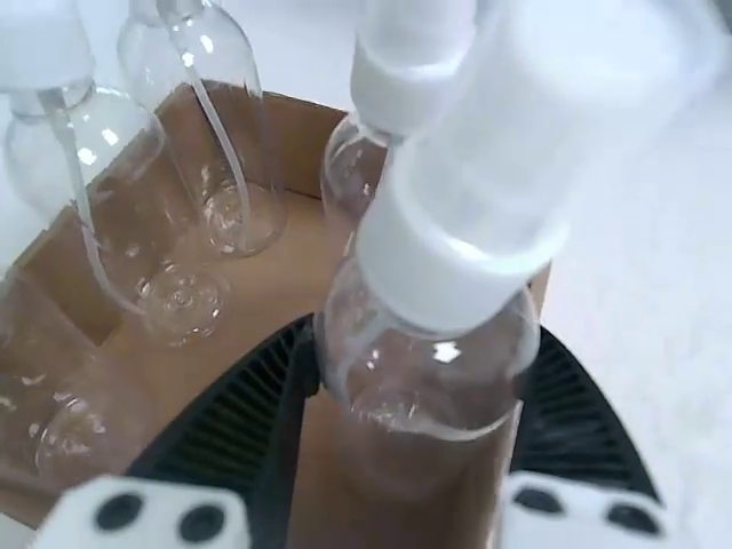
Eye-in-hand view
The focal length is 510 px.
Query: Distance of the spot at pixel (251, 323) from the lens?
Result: Around 23.9 centimeters.
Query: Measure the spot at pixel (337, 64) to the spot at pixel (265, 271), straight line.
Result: Around 18.6 centimeters.
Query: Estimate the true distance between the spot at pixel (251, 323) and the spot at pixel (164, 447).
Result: Around 15.2 centimeters.
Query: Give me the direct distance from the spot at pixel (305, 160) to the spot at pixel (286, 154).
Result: Around 1.1 centimeters.
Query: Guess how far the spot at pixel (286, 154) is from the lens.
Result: Around 27.0 centimeters.
